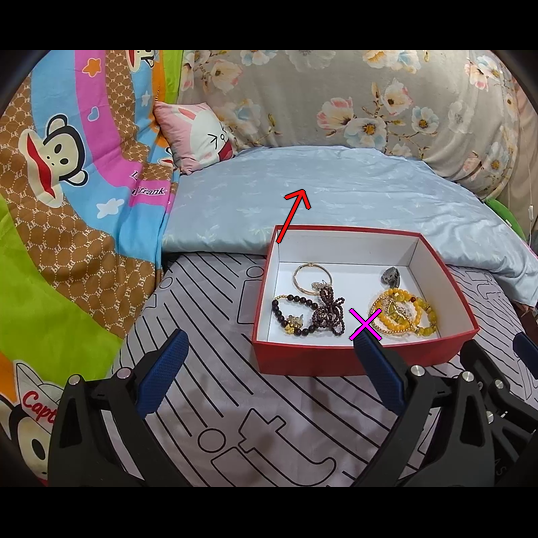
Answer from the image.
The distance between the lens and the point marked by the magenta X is 0.222 meters.
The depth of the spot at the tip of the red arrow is 0.458 meters.
